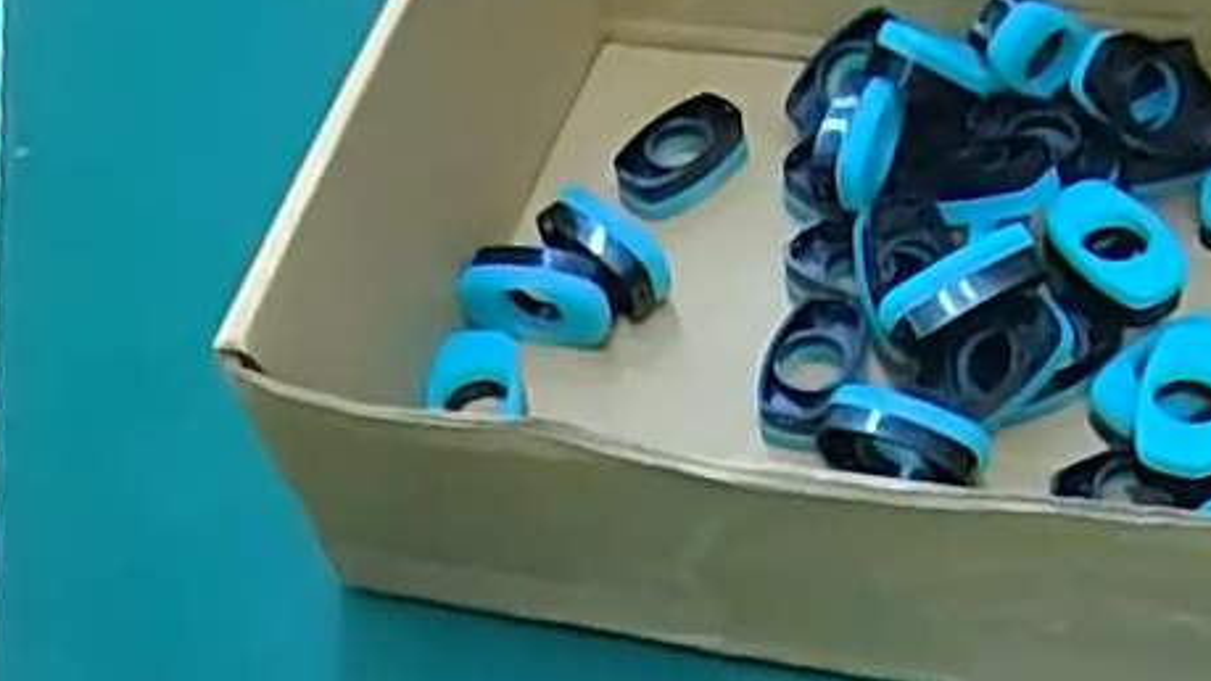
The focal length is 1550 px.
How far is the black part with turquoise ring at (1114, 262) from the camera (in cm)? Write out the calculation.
Opposite edges: (1052, 198), (1178, 302)
True size ≈ 3.3 cm
Size in the image = √((1178 − 1052)² + (302 − 198)²) = 163 px
Depth = focal length × true size / size in the image = 1550 × 3.3 / 163 = 31.4 cm
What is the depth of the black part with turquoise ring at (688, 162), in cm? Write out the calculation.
Opposite edges: (621, 201), (741, 114)
True size ≈ 3.4 cm
Size in the image = √((741 − 621)² + (201 − 114)²) = 148 px
Depth = focal length × true size / size in the image = 1550 × 3.4 / 148 = 35.6 cm
